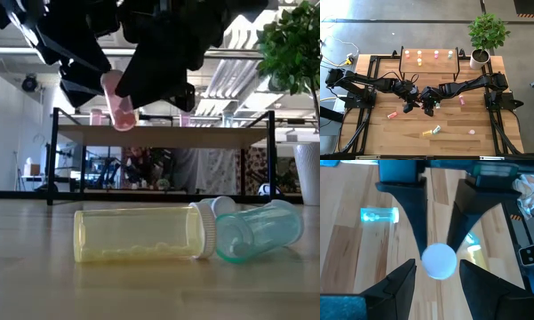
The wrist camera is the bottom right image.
gripper-frame offset to the cap near 438,261?
Answer: 2mm to the left; 8mm up; 7mm back.
